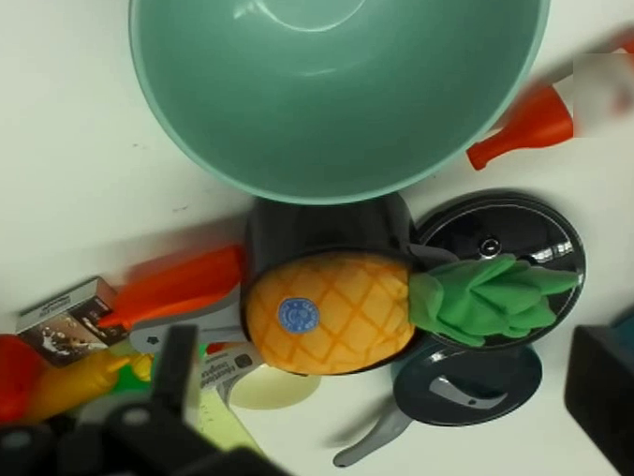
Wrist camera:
How far would I have to move to get from the spot at [354, 208] to the black pot at pixel [333, 229] in a straight line, in cm? Round it. Just the number.
=> 2
Depth reading at the black pot at pixel [333, 229], in cm? Round it. Just the number.
=> 38
Pick the nearer of the spot at [584, 181] and the spot at [296, 465].
=> spot at [584, 181]
is the spot at [354, 208] nearer to camera compared to the spot at [477, 468]
=> Yes
what is distance of the spot at [166, 304] to the camera
Use cm. Round it. Just the number.
=> 44
